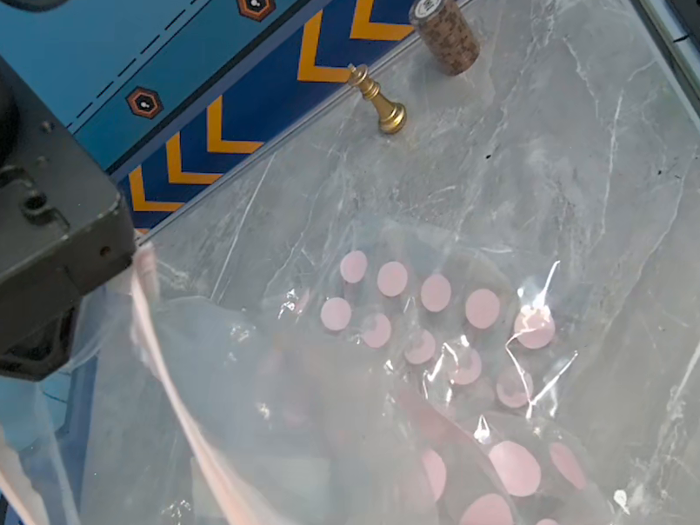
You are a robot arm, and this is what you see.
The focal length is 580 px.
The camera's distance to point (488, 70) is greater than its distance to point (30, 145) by 0.43 m.
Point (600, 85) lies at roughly 0.49 m from the camera.
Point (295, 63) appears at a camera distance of 0.76 m.
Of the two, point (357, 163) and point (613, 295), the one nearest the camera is point (613, 295).
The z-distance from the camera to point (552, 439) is 0.38 m.
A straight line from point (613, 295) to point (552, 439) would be 0.10 m long.
